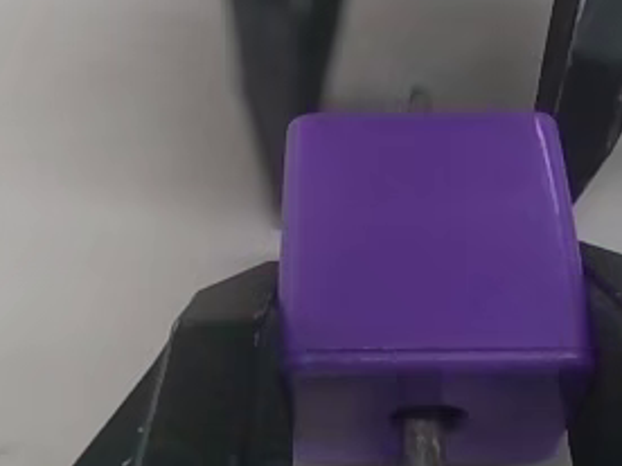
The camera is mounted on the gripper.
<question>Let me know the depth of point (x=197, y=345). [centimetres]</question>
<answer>7.7 centimetres</answer>
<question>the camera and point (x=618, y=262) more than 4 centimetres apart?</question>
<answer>yep</answer>
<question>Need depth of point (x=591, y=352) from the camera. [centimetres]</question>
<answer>8.0 centimetres</answer>
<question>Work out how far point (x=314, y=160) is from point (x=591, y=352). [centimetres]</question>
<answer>3.3 centimetres</answer>
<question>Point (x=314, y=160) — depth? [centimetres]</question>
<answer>9.2 centimetres</answer>
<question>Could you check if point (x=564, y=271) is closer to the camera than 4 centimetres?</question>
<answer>nope</answer>
